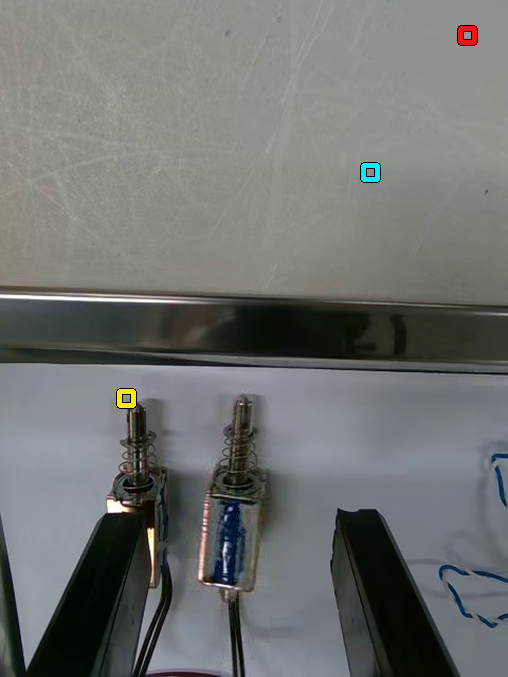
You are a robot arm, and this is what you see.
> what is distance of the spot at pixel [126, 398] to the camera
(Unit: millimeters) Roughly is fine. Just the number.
118
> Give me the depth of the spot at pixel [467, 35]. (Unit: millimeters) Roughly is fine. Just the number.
96
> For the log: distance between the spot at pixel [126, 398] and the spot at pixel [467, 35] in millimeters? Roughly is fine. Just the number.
124
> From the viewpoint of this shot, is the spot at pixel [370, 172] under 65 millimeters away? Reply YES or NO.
NO.
